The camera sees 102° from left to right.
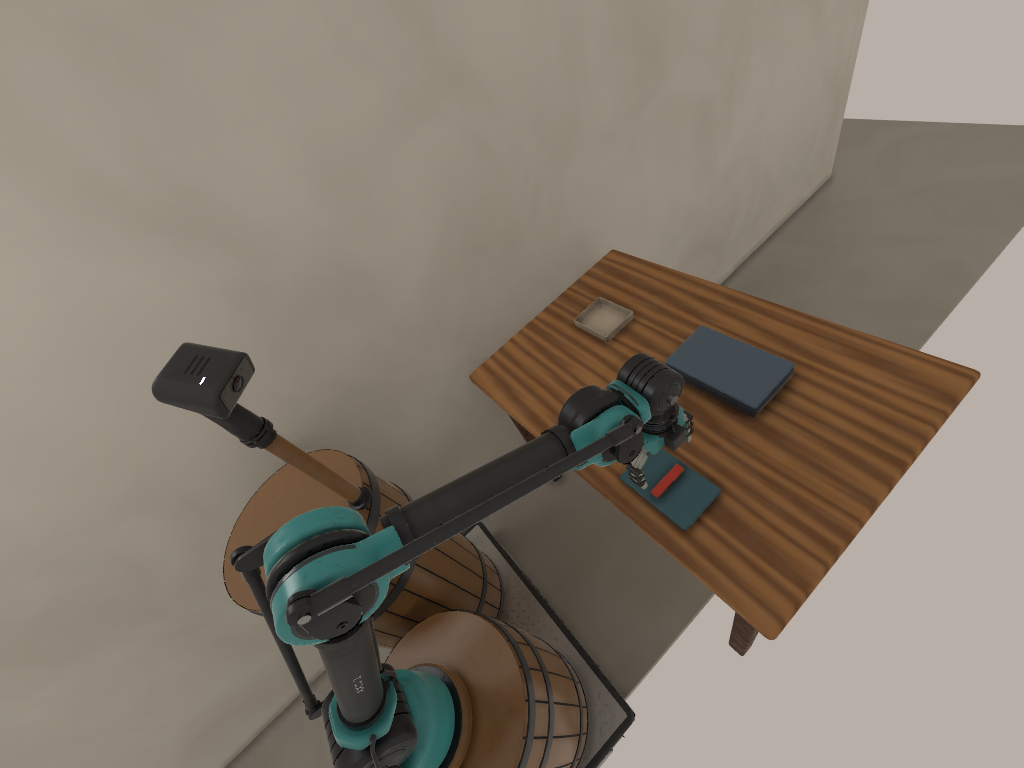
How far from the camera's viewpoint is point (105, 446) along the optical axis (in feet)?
2.979

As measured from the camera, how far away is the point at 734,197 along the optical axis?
6.329ft

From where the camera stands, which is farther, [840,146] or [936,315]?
[840,146]

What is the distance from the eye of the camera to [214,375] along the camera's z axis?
54.9 centimetres

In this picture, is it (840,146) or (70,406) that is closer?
(70,406)

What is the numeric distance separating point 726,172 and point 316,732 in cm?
282.4

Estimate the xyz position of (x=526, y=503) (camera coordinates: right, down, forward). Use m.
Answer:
(0.065, 0.537, 1.875)

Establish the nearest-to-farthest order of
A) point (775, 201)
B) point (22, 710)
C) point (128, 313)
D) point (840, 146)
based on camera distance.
point (128, 313)
point (22, 710)
point (775, 201)
point (840, 146)

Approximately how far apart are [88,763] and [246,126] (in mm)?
1875

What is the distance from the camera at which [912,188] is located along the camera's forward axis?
2.169 metres

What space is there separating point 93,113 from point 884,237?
2.877m

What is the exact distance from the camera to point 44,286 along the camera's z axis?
0.740m

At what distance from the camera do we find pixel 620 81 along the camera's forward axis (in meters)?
1.261

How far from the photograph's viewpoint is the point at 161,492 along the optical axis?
1023mm

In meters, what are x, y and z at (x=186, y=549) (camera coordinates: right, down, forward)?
(-0.883, 0.449, 1.130)

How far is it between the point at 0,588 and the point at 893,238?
133.18 inches

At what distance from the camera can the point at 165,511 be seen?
1050 millimetres

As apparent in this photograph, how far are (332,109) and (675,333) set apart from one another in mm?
983

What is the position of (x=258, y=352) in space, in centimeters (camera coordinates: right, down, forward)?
(-61.1, -7.6, 100.6)

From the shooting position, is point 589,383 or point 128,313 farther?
point 589,383

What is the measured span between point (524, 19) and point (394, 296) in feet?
2.454

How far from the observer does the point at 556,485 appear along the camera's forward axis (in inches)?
73.84

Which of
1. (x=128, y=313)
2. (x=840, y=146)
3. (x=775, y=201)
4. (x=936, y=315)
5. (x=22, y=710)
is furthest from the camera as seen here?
(x=840, y=146)
